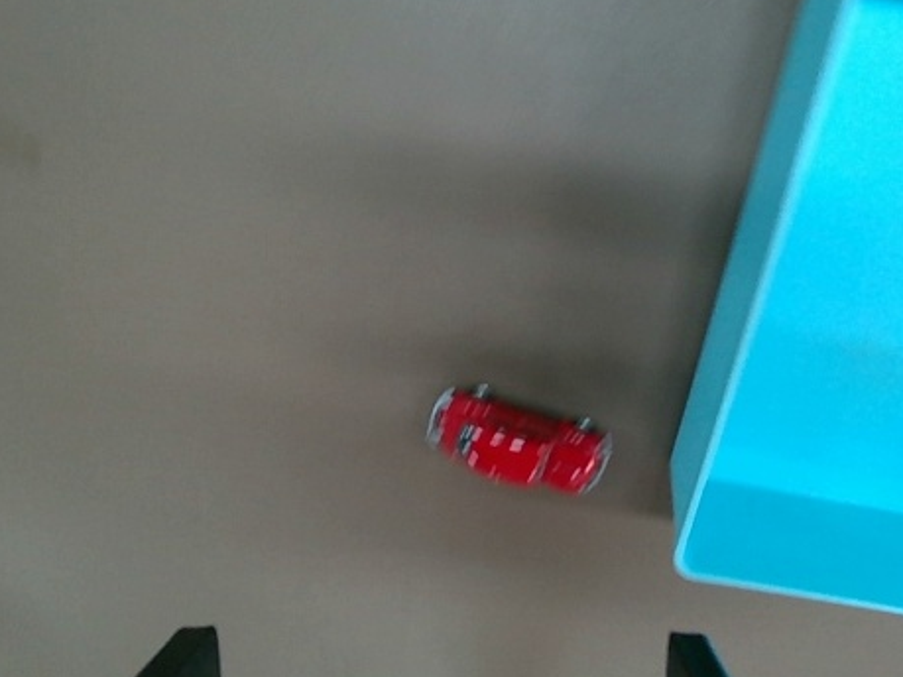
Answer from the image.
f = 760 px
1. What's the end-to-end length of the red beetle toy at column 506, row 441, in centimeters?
I make the red beetle toy at column 506, row 441 about 11.6 centimeters.
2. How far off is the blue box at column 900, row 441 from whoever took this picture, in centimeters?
About 48.6 centimeters from the camera.
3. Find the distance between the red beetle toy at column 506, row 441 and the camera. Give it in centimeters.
45.7 centimeters, roughly.
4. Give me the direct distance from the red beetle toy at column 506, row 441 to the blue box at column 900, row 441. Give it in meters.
Looks like 0.255 meters.
